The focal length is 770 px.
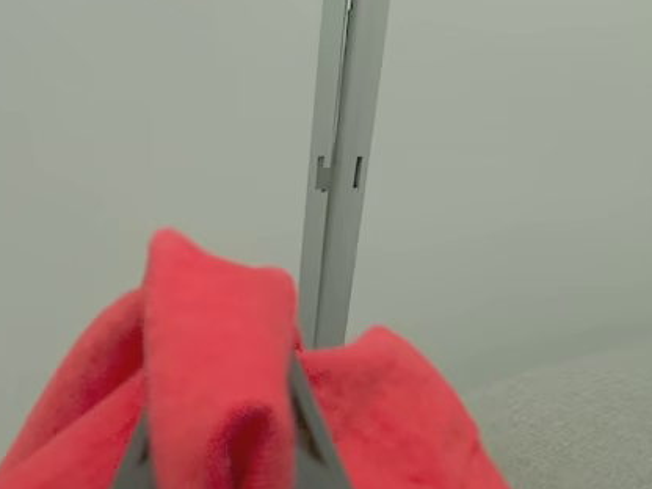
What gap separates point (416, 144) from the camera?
89.3 centimetres

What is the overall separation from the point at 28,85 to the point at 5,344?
22.5 centimetres

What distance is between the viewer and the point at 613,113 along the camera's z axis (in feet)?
3.60

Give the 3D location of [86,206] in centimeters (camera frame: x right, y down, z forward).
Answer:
(-21.0, -3.5, 66.4)

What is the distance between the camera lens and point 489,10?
0.91m

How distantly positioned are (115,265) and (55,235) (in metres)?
0.07

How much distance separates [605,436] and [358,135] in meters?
0.40

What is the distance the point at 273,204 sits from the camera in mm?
793

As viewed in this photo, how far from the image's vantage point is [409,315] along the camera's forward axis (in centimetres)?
96.5

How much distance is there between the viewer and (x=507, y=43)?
93.7 cm

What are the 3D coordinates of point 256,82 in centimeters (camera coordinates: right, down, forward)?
(-6.6, -15.4, 74.4)

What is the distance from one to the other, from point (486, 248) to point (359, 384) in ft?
3.03

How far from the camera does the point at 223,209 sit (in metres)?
0.76

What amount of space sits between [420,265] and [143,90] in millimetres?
423

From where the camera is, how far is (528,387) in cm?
67.5

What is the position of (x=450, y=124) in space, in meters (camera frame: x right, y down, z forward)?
(0.139, -0.135, 0.916)

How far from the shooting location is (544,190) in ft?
3.45
